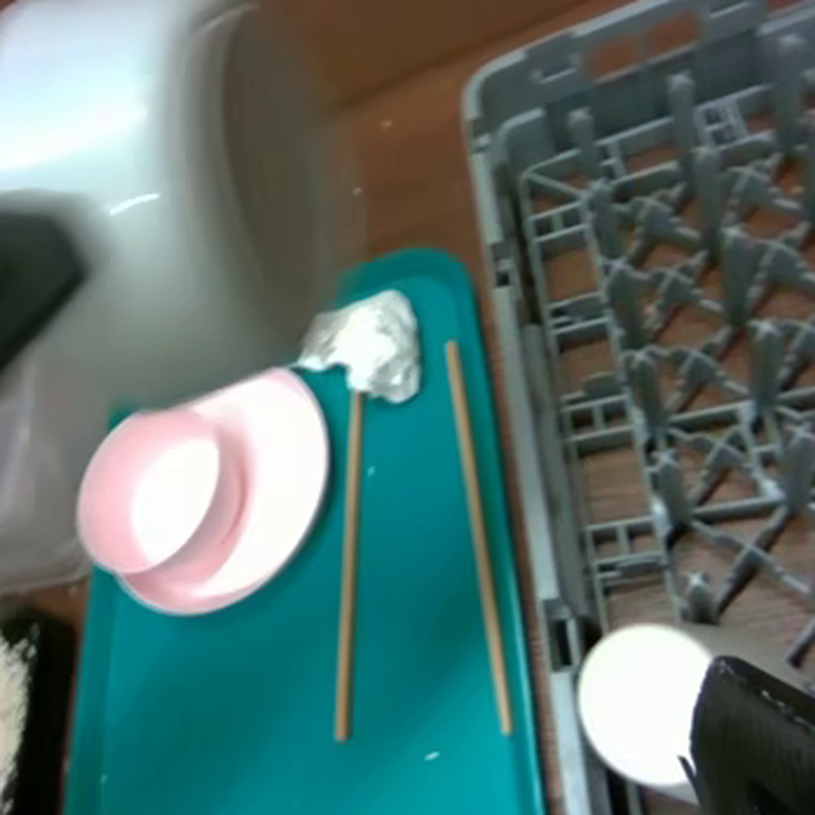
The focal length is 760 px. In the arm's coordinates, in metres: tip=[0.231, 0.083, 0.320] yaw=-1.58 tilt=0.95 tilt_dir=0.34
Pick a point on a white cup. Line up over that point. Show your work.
White cup: pixel (649, 659)
Spot straight below the gripper: (593, 753)
Gap right in the picture ≈ 0.026 m
Gap up in the picture ≈ 0.032 m
Picture right, in the arm's axes = (cos(yaw), sin(yaw)) = (cos(-1.58), sin(-1.58)) = (-0.009, -1.000)
Picture up, in the arm's axes = (-sin(yaw), cos(yaw)) = (1.000, -0.009)
Move = gap right · picture right + gap up · picture up = 0.026 · (-0.009, -1.000) + 0.032 · (1.000, -0.009) = (0.032, -0.026) m
Goal = tip + move = (0.231, 0.083) + (0.032, -0.026) = (0.263, 0.057) m
Length of the move = √(0.032² + (-0.026)²) = 0.041 m
Already lined up (within 0.02 m)? 0.041 ≥ 0.02, so no
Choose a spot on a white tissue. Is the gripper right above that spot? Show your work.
White tissue: pixel (364, 338)
Spot straight below the gripper: (593, 753)
Gap right in the picture ≈ -0.119 m
Gap up in the picture ≈ 0.250 m
Picture right, in the arm's axes = (cos(yaw), sin(yaw)) = (cos(-1.58), sin(-1.58)) = (-0.009, -1.000)
Picture up, in the arm's axes = (-sin(yaw), cos(yaw)) = (1.000, -0.009)
Move = gap right · picture right + gap up · picture up = -0.119 · (-0.009, -1.000) + 0.250 · (1.000, -0.009) = (0.251, 0.117) m
Goal = tip + move = (0.231, 0.083) + (0.251, 0.117) = (0.482, 0.200) m
Length of the move = √(0.251² + 0.117²) = 0.277 m
Lined up (within 0.02 m)? 0.277 ≥ 0.02, so no
